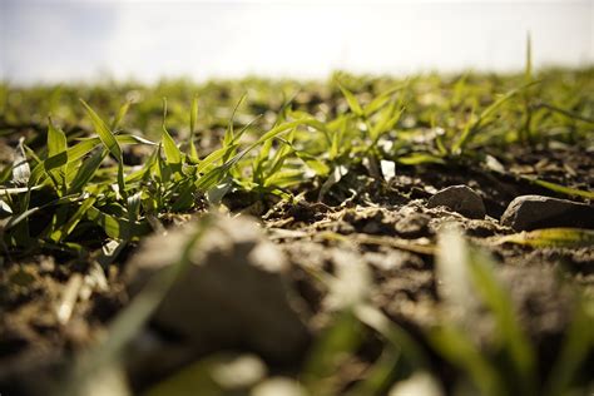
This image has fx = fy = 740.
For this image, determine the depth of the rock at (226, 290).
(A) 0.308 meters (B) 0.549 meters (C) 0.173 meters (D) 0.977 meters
A
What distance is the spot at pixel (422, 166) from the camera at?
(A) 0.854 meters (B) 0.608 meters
B
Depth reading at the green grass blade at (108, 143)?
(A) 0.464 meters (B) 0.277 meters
A
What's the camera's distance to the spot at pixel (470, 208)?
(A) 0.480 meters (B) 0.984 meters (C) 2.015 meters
A
